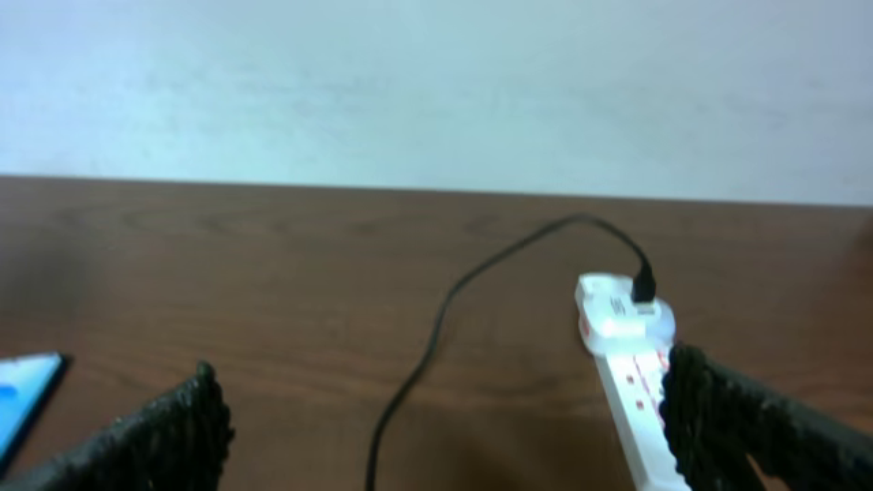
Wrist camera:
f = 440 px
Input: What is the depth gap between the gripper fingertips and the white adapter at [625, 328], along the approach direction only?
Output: 21.1 cm.
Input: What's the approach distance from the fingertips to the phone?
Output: 20.7 cm.
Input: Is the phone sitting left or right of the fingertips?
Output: Left.
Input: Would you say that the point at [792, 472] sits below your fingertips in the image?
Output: Yes.
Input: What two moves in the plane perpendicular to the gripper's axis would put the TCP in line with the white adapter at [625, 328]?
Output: Right: 14.7 cm; down: 12.9 cm.
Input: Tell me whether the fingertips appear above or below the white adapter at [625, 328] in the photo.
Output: Below.
